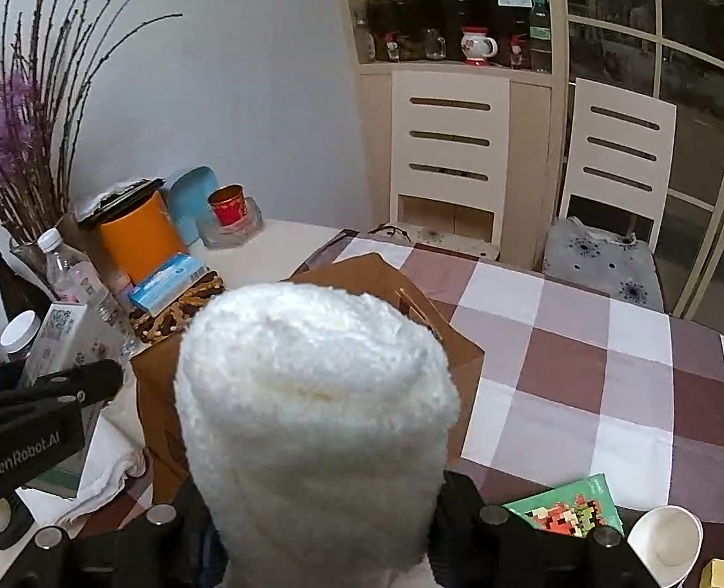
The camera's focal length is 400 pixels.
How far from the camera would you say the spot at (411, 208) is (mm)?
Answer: The depth is 1320 millimetres.
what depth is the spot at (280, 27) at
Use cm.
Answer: Depth: 85.4 centimetres.
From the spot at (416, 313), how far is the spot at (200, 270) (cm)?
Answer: Looks like 42.2 centimetres.
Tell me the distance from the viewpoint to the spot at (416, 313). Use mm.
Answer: The camera is 307 millimetres from the spot at (416, 313).
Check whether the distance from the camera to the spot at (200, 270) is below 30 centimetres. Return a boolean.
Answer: false
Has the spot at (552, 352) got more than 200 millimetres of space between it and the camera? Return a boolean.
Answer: true
